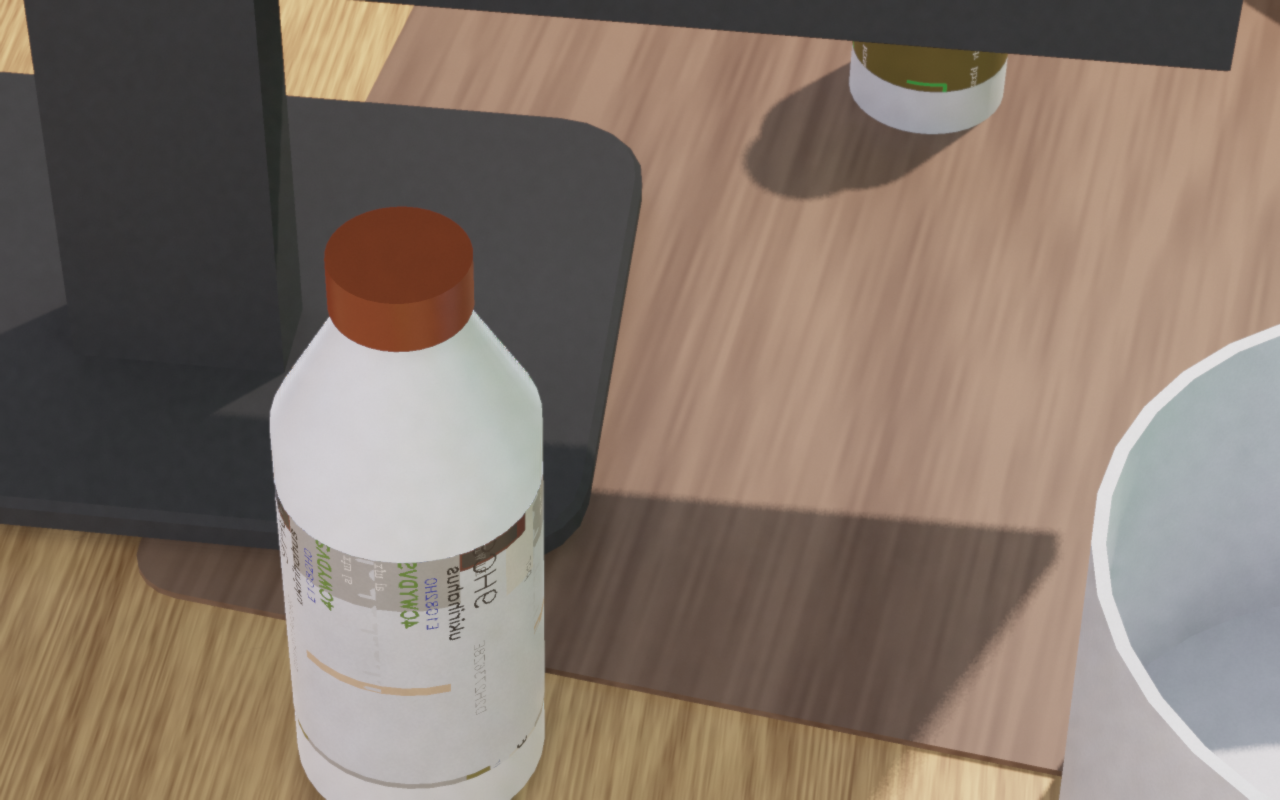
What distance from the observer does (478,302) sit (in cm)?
83.6

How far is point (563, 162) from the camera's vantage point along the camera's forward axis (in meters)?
0.879

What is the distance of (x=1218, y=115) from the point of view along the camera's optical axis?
3.003 feet

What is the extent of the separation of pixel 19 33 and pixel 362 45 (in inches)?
3.99

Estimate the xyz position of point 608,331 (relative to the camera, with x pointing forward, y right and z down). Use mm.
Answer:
(829, -8, -18)

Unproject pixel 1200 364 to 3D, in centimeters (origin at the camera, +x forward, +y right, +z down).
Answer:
(69.8, 12.3, -0.8)

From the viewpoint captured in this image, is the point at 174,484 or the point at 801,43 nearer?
the point at 174,484

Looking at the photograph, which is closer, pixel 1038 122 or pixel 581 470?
pixel 581 470

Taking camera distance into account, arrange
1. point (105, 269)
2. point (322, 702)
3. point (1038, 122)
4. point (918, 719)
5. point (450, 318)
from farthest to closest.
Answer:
point (1038, 122) → point (105, 269) → point (918, 719) → point (322, 702) → point (450, 318)

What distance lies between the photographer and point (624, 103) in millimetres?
915

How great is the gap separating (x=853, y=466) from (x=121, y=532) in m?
0.185

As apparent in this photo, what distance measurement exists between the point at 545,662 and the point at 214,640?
80 millimetres

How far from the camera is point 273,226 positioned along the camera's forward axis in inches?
30.83

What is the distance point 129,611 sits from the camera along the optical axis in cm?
77.1

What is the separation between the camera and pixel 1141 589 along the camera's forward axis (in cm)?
72.9

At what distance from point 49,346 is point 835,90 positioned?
244mm

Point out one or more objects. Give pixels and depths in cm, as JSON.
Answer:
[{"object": "bottle", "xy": [411, 527], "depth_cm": 65.3}]

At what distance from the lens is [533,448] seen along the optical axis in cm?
66.4
